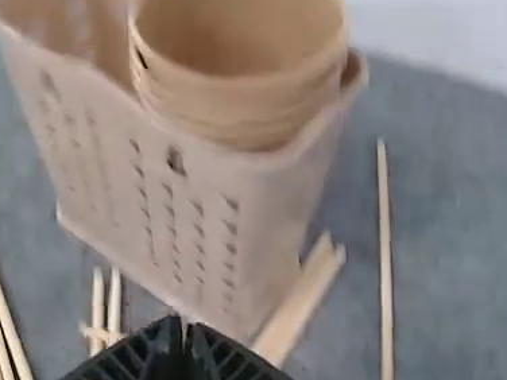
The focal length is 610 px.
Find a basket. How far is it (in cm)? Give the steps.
Pixel: (202, 220)
Endpoints: (3, 53), (314, 205)
Size in the image = sqrt((314 - 3)^2 + (205 - 53)^2) = 346 px
True size: about 15.0 cm
Depth = focal length * true size / size in the image = 610 * 15.0 / 346 = 26.4 cm
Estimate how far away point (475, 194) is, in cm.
38.0
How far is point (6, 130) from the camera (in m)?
0.395
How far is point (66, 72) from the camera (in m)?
0.231
